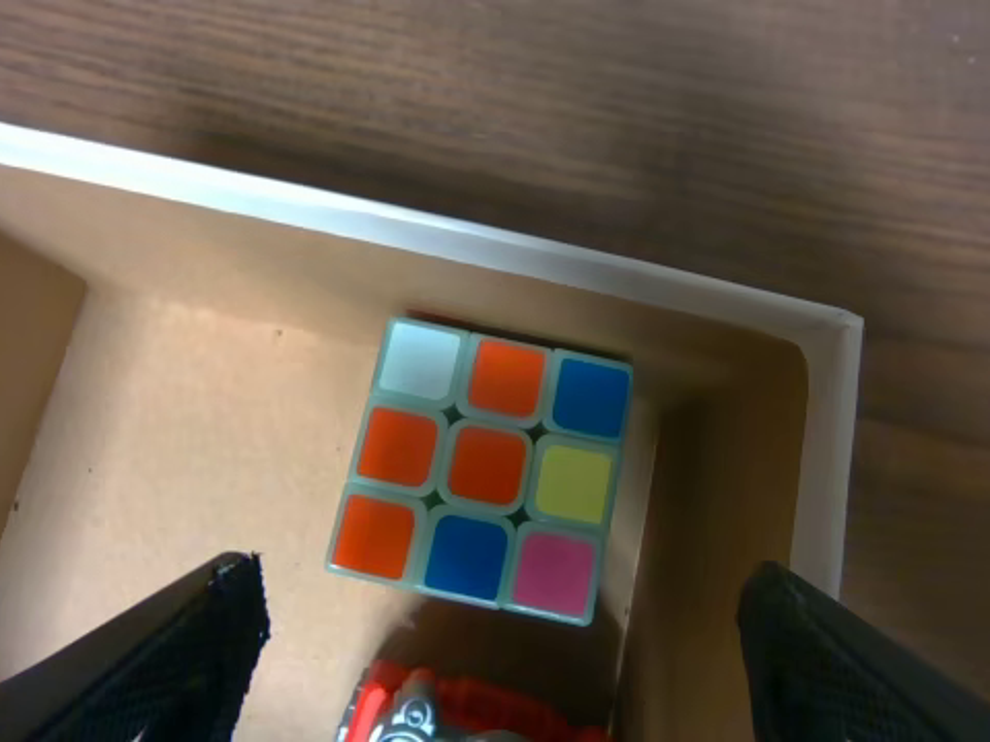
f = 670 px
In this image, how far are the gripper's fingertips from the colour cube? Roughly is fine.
5 cm
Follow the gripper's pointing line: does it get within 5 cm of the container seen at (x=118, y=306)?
No
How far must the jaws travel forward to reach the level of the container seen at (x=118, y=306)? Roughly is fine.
12 cm
